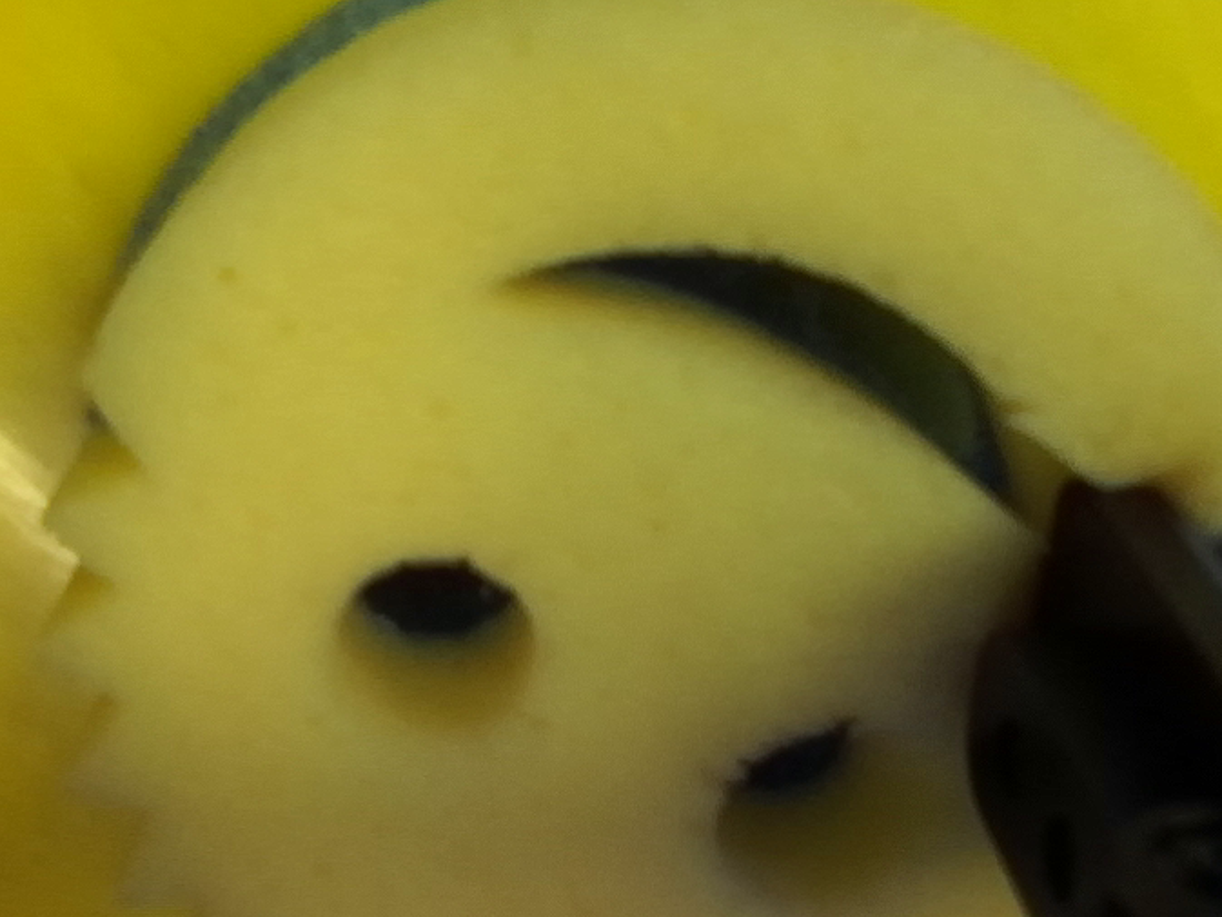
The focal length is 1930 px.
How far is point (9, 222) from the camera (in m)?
0.173
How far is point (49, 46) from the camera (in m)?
0.167
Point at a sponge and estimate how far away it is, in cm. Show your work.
Location: (520, 631)
Opposite edges: (126, 273), (961, 713)
Size in pixels = √((961 − 126)² + (713 − 273)²) = 944 px
True size ≈ 7.4 cm
Depth = focal length × true size / size in pixels = 1930 × 7.4 / 944 = 15.1 cm
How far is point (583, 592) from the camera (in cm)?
15.1
